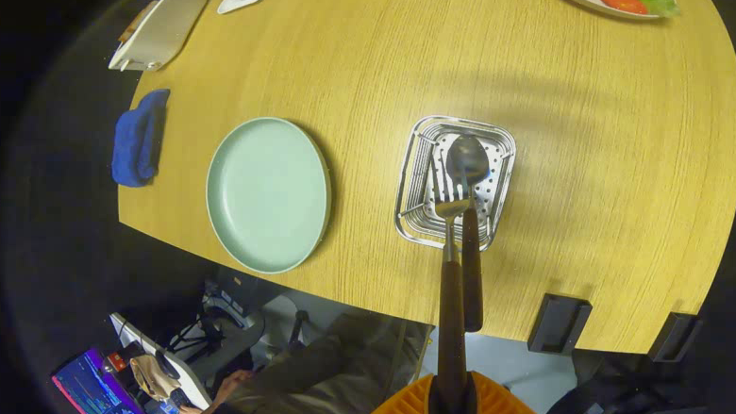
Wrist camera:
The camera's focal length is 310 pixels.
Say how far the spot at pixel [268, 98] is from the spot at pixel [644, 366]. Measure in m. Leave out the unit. 1.007
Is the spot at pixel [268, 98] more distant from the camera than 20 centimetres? yes
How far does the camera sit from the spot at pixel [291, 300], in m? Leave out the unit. 1.484
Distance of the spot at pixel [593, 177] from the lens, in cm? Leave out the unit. 25.3
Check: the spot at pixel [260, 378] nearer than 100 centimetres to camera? yes
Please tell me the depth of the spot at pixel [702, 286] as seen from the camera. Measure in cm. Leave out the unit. 19.3
